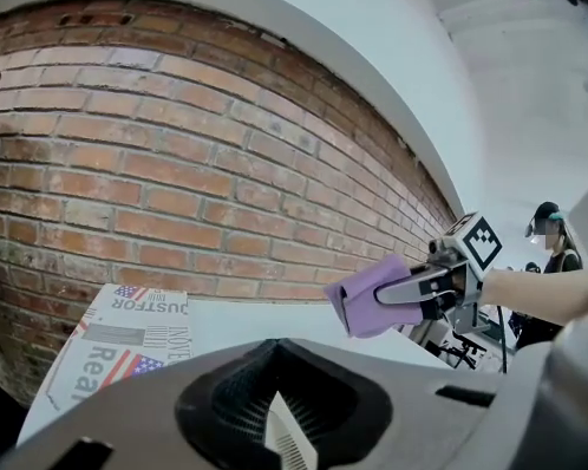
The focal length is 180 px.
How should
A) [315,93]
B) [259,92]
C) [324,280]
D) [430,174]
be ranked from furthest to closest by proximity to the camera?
[430,174] → [324,280] → [315,93] → [259,92]

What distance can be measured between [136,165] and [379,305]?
1.630 ft

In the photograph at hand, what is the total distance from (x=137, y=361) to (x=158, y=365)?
2.7 centimetres

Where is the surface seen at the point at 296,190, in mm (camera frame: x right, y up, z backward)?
(9, 117, -469)

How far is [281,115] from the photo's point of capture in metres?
0.41

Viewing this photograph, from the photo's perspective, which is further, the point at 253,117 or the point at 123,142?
the point at 253,117

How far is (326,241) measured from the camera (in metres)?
0.56

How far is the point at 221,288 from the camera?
40.6cm

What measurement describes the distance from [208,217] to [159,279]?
0.590 feet

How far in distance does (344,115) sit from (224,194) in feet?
1.44

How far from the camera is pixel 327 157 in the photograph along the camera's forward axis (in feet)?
1.65

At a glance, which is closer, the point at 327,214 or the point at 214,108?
the point at 214,108

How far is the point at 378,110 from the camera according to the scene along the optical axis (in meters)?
0.54

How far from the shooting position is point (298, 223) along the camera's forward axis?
490 millimetres

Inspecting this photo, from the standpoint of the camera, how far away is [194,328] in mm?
275

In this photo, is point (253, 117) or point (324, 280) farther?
point (324, 280)

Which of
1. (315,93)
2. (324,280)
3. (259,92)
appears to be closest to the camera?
(259,92)

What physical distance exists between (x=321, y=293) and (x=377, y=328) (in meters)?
0.36

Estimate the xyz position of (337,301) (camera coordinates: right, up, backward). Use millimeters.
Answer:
(65, -98, -252)

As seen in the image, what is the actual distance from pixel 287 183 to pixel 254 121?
17.1 cm

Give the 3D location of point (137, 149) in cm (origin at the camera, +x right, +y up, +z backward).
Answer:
(-30.3, 18.0, -26.2)

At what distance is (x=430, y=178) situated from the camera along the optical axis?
901 mm

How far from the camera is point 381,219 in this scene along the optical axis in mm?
696
